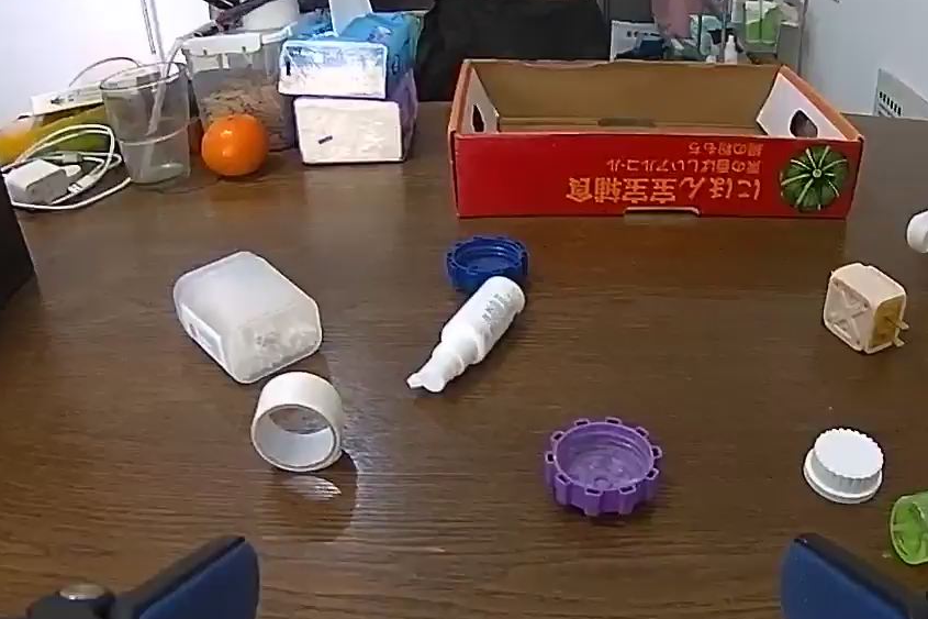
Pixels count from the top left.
Operator: Taking image rows numbered from the top, is the row of the tape roll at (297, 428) minus the row of the white bottle at (492, 308) positive or negative?
Robot: Positive.
Operator: If this photo were rotated 90 degrees clockwise, would the tape roll be above or below the white bottle at (492, 308)?
Robot: Above.
Operator: If you stood opposite the camera facing the lens, which side is the white container at (236, 304) on, left or right?
Robot: Right.
Operator: After a vertical flip (top swapped with bottom), which half of the image would the tape roll be in, left or right?
Robot: Left.
Operator: The white container at (236, 304) should sit in the middle of the final image. Trimming is not allowed, only adding canvas: which side, right or left?
Robot: Left.
